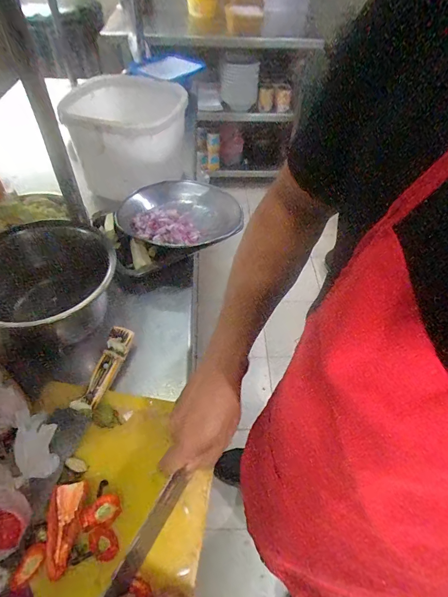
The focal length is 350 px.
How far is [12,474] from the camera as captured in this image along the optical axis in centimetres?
36.0

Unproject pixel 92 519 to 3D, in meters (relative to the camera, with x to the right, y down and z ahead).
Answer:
(-0.135, 0.227, 0.357)

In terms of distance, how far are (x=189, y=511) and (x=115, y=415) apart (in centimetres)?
13.9

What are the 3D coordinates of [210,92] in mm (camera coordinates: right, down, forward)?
(-61, -906, 1527)

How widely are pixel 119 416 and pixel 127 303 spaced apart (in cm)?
19.5

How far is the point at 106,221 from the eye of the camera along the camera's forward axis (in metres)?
0.607

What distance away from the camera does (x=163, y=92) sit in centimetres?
81.0

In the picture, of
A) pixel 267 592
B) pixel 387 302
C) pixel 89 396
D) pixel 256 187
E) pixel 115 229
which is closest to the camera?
pixel 387 302

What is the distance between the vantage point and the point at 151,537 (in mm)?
346

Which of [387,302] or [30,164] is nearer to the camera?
[387,302]

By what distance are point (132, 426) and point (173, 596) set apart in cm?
17.2

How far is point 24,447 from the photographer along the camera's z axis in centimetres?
35.2

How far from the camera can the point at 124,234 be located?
0.572 meters

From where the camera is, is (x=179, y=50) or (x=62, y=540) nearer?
(x=62, y=540)

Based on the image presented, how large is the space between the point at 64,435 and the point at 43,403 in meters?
0.049

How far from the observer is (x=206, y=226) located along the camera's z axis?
0.631 metres

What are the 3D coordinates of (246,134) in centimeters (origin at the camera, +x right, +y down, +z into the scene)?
(11.4, -84.9, 180.4)

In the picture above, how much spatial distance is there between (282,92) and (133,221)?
144.0 cm

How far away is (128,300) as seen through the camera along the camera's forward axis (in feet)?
1.847

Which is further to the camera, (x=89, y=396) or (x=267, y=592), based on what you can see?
(x=267, y=592)

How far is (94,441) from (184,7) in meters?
2.181

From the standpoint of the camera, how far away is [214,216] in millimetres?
649

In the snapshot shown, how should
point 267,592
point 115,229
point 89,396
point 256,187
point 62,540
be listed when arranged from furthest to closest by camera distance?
point 256,187 → point 267,592 → point 115,229 → point 89,396 → point 62,540
